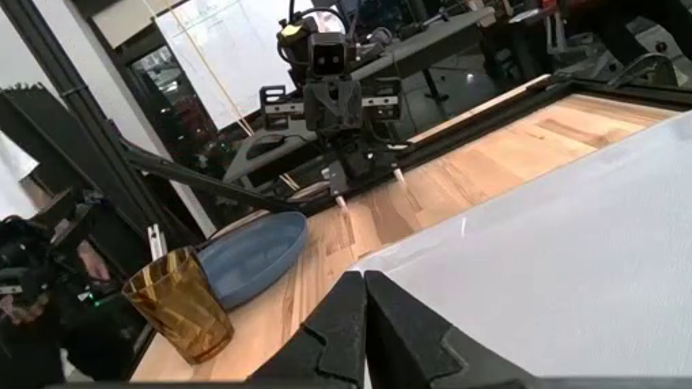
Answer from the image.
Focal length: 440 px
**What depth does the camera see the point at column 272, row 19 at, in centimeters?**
302.2 centimeters.

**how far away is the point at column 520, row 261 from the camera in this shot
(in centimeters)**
39.1 centimeters.

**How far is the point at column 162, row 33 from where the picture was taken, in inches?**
118.3 inches.

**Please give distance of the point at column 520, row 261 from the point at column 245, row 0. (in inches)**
120.0 inches.

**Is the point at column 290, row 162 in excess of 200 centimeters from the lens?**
No.

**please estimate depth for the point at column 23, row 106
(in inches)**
103.4 inches.

